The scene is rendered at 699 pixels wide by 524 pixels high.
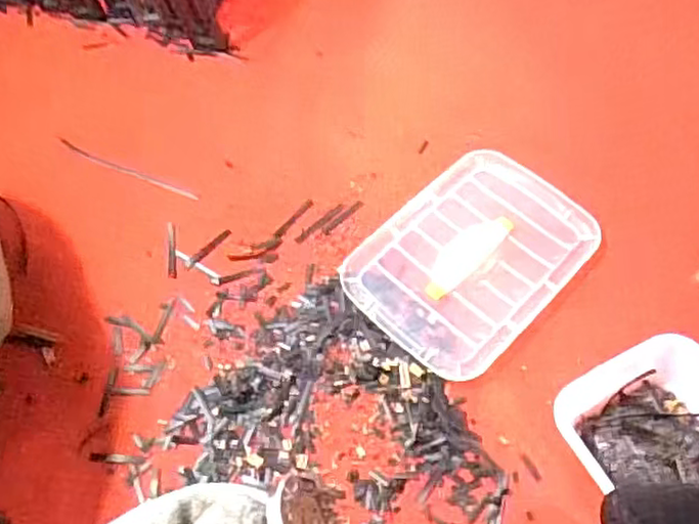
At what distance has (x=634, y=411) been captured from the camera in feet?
2.819

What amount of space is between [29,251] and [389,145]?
558 mm

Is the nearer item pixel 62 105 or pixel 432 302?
pixel 432 302

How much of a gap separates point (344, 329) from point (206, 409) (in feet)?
0.673

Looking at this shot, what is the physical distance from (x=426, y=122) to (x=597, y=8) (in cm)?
52.1

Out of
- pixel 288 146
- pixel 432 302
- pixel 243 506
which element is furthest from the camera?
pixel 288 146

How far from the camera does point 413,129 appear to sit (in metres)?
1.134

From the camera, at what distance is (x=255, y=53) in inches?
47.30

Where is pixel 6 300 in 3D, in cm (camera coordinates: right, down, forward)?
(-38.4, 4.3, 77.6)

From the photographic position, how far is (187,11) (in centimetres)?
121.5

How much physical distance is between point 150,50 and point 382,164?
0.474 metres

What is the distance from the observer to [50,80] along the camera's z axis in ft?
3.923

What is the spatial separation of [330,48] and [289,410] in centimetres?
66.5

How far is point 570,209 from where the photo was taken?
1.015 m

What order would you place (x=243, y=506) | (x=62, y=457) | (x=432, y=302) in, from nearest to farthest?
(x=243, y=506), (x=62, y=457), (x=432, y=302)

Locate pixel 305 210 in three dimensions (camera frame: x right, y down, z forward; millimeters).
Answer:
(-66, -78, 1036)

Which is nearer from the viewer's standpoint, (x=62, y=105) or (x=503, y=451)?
(x=503, y=451)

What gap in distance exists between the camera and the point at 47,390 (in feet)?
2.849

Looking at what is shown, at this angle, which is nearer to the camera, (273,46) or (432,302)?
(432,302)

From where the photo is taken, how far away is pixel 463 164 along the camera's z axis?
3.532 feet

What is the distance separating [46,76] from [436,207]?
72.1cm

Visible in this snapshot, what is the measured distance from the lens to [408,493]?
0.812m

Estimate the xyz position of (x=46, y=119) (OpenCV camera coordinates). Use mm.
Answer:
(-496, -234, 1134)
